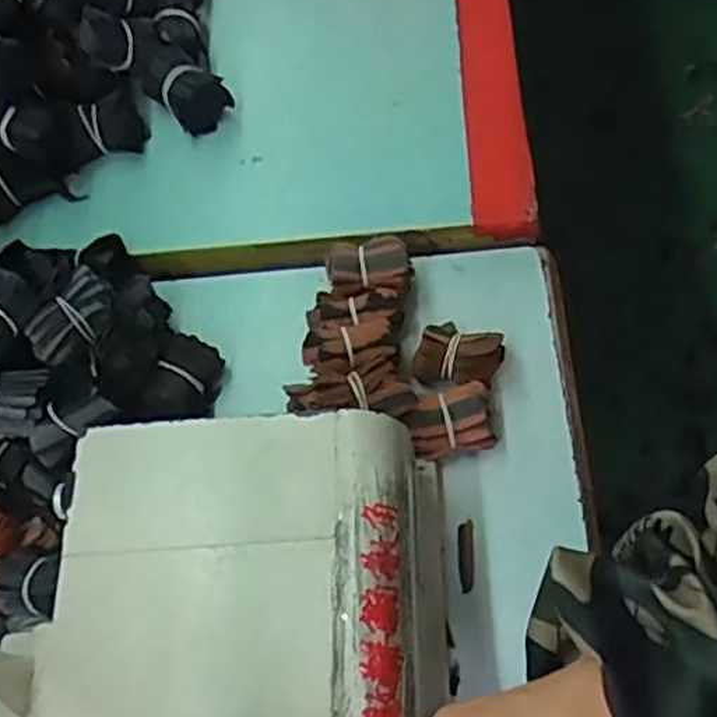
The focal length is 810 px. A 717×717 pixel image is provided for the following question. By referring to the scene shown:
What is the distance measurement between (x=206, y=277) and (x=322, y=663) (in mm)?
433

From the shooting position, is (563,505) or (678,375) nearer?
(563,505)

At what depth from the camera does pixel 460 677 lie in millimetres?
579

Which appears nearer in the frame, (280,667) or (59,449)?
(280,667)

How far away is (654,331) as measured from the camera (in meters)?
1.509

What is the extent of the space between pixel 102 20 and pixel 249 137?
163 millimetres

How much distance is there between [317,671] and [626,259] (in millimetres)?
1295

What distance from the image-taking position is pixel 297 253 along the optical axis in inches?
30.57

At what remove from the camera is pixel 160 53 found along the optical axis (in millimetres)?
850

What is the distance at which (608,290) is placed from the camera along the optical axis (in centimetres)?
157.0

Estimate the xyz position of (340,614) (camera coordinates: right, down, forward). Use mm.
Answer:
(-11, 153, 475)

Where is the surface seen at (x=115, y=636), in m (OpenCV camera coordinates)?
(-0.146, 0.169, 0.491)

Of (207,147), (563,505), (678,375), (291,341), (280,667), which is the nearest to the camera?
(280,667)

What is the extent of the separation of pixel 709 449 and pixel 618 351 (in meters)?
0.250

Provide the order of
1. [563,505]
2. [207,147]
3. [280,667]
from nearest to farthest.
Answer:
[280,667]
[563,505]
[207,147]

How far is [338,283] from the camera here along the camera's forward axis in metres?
0.716

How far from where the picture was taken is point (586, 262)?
5.192 ft

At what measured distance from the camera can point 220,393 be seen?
0.724 m

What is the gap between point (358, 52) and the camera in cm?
86.9

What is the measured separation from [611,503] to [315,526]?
0.901 m

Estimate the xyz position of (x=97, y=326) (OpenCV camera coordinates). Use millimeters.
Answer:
(-209, -23, 684)

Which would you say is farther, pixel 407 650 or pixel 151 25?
pixel 151 25

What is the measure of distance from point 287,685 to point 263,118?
1.920 ft
